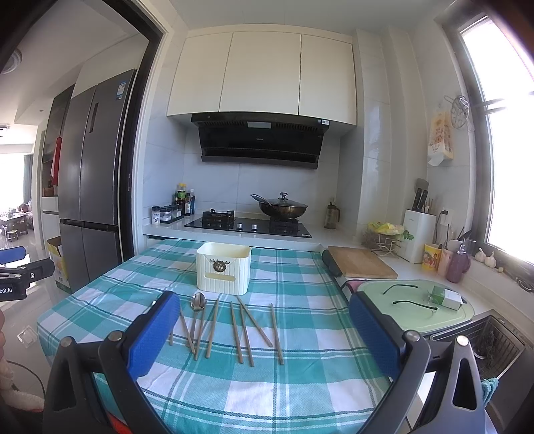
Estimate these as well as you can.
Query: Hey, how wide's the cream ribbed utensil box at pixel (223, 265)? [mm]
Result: 163 mm.
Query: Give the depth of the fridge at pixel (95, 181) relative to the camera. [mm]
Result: 986 mm.
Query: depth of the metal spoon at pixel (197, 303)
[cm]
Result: 51.7 cm.
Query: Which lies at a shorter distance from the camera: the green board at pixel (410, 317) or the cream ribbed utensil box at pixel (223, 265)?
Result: The green board.
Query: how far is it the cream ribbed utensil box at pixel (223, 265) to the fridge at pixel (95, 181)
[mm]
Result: 1150 mm.
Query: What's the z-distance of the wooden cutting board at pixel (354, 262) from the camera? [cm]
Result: 72.7 cm.
